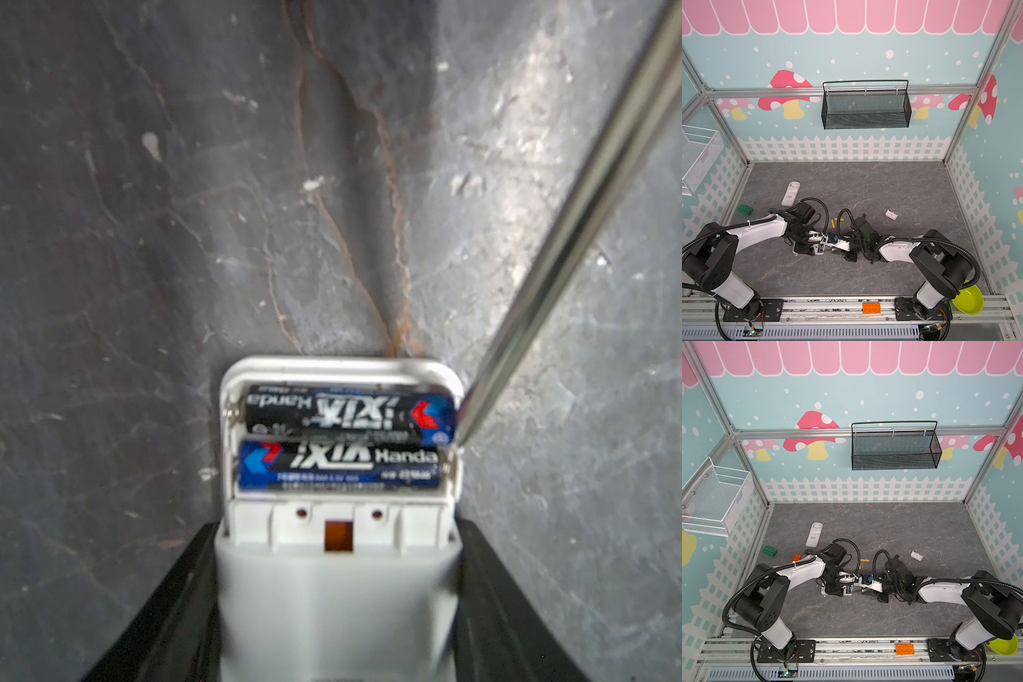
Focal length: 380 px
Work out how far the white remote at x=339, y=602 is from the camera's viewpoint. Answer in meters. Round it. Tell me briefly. 0.08 metres.
